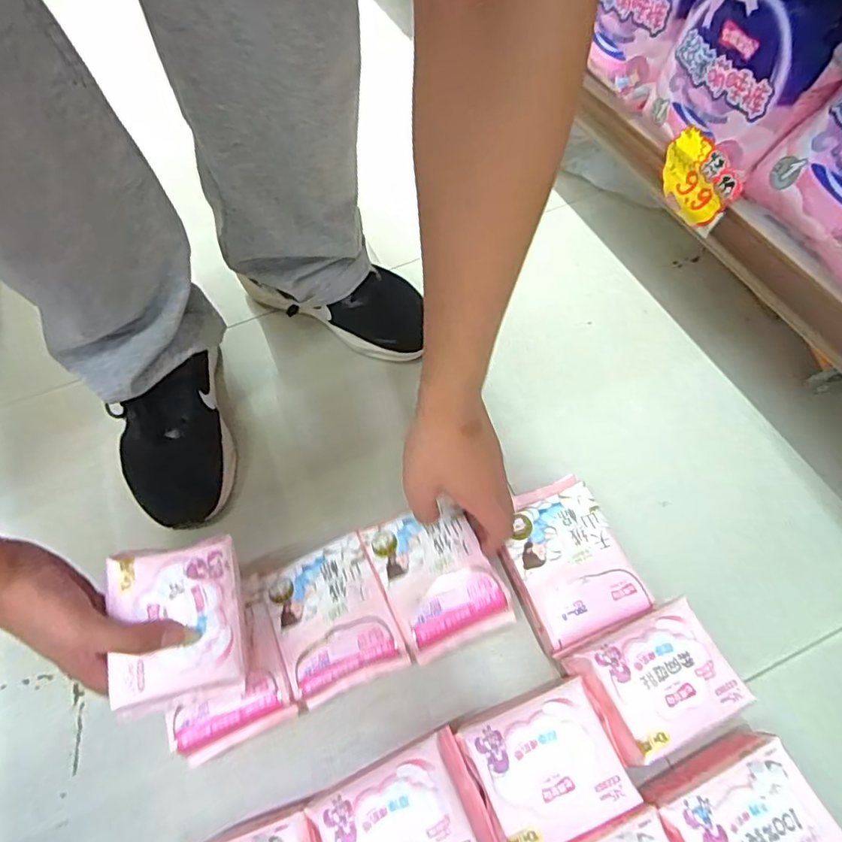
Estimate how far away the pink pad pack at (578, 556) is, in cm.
49.2
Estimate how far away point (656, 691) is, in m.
0.390
